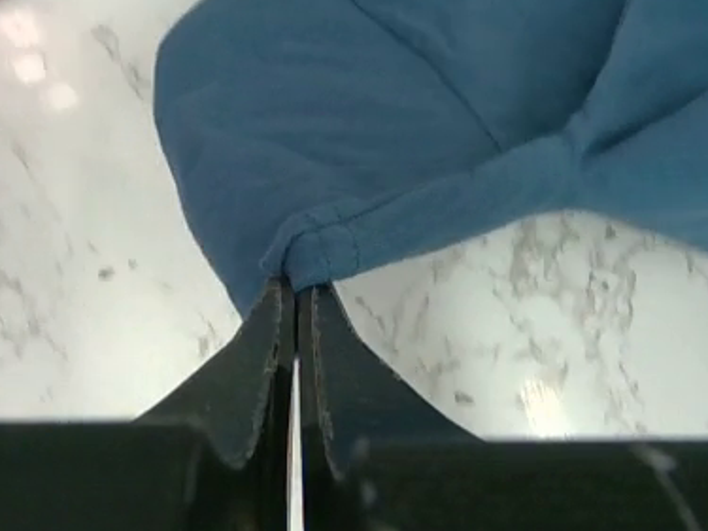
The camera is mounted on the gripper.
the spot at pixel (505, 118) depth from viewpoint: 36 centimetres
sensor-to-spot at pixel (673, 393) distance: 42 centimetres
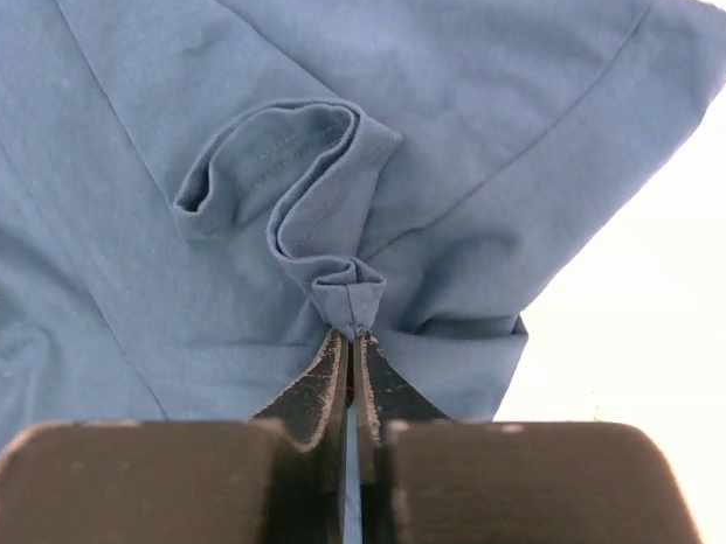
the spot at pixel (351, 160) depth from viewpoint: 15 centimetres
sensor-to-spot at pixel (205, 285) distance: 17 centimetres
